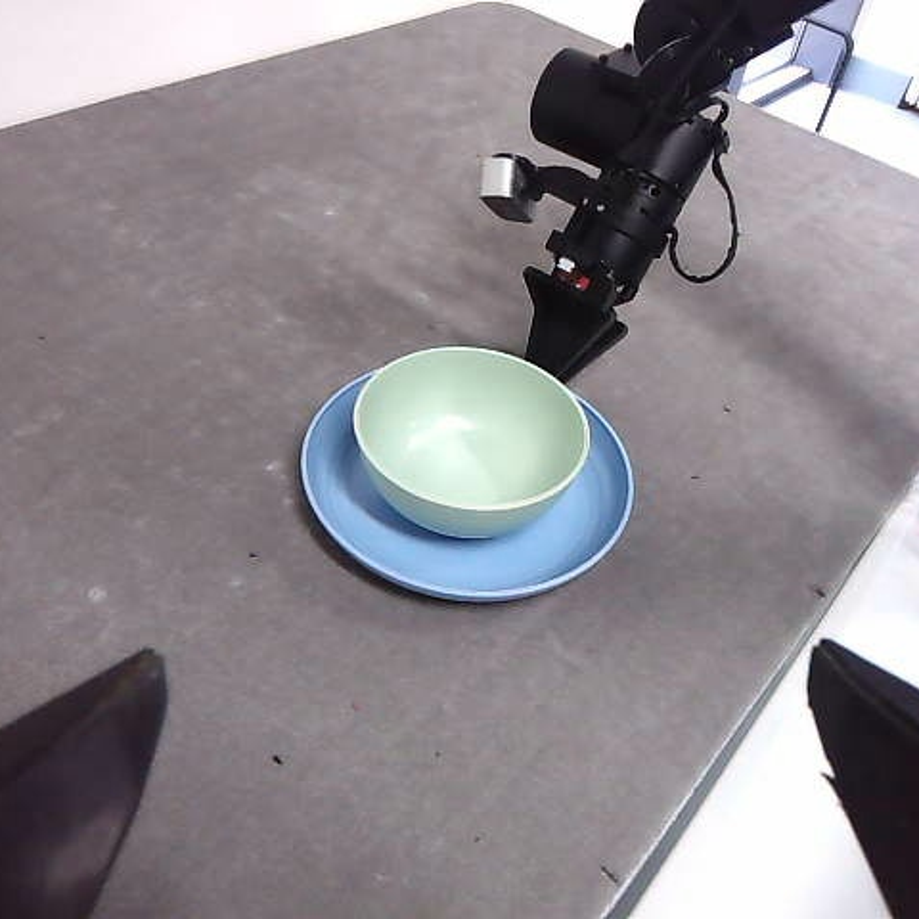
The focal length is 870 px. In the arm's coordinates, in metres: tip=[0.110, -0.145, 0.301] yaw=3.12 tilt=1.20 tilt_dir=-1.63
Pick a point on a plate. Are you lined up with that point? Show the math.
Plate: at (441, 567)
Spot straight below the gripper: below the picture
Error right in the picture: about -0.006 m
Error up in the picture: about 0.252 m
Picture right, in the arm's axes = (cos(yaw), sin(yaw)) = (cos(3.12), sin(3.12)) = (-1.000, 0.022)
Picture up, in the arm's axes = (-sin(yaw), cos(yaw)) = (-0.022, -1.000)
Move = error right * picture right + error up * picture up = -0.006 * (-1.000, 0.022) + 0.252 * (-0.022, -1.000) = (0.000, -0.252) m
New position = tip + move = (0.110, -0.145) + (0.000, -0.252) = (0.110, -0.397) m
Distance to move = sqrt(0.000^2 + (-0.252)^2) = 0.252 m
Lined up (within 0.02 m)? 0.252 >= 0.02, so no
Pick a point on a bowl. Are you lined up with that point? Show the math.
Bowl: at (471, 437)
Spot straight below the gripper: below the picture
Error right in the picture: about 0.008 m
Error up in the picture: about 0.358 m
Picture right, in the arm's axes = (cos(yaw), sin(yaw)) = (cos(3.12), sin(3.12)) = (-1.000, 0.022)
Picture up, in the arm's axes = (-sin(yaw), cos(yaw)) = (-0.022, -1.000)
Move = error right * picture right + error up * picture up = 0.008 * (-1.000, 0.022) + 0.358 * (-0.022, -1.000) = (-0.016, -0.358) m
New position = tip + move = (0.110, -0.145) + (-0.016, -0.358) = (0.094, -0.503) m
Distance to move = sqrt((-0.016)^2 + (-0.358)^2) = 0.358 m
Lined up (within 0.02 m)? 0.358 >= 0.02, so no
